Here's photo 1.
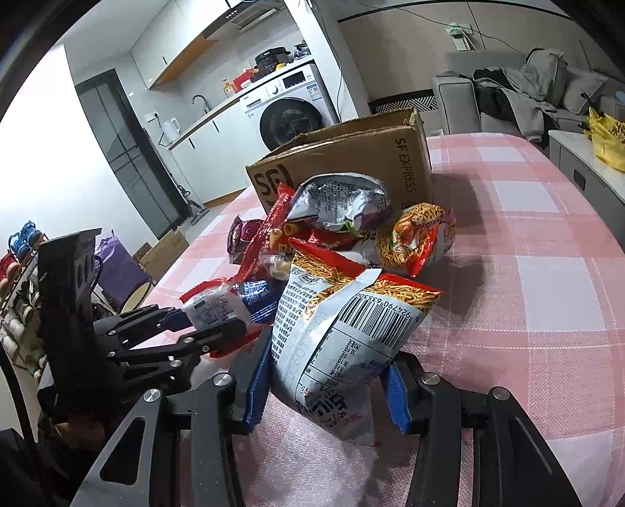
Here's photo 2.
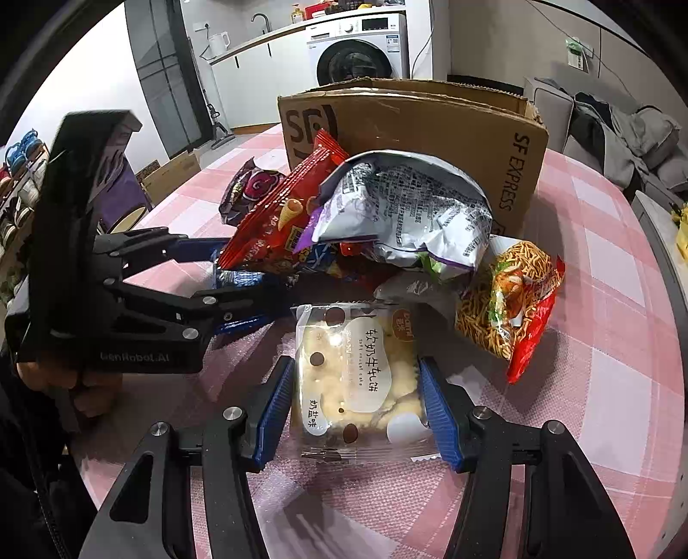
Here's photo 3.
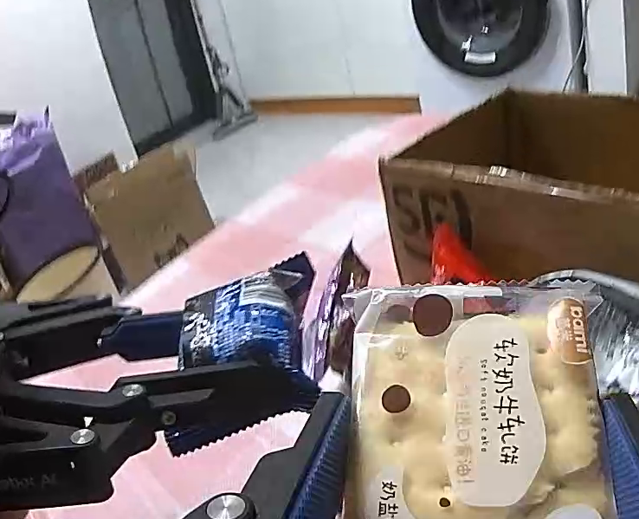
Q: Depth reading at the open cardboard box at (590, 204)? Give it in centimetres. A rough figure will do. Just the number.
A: 22
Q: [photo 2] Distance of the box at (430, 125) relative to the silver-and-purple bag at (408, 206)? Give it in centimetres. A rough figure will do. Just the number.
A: 9
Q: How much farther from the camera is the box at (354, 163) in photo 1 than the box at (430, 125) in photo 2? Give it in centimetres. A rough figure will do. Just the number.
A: 10
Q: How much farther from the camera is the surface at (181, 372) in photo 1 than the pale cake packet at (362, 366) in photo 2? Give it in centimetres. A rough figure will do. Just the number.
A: 2
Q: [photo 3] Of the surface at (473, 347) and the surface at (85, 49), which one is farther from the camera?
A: surface at (85, 49)
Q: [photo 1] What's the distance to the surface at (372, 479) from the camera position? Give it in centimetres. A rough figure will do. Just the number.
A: 10
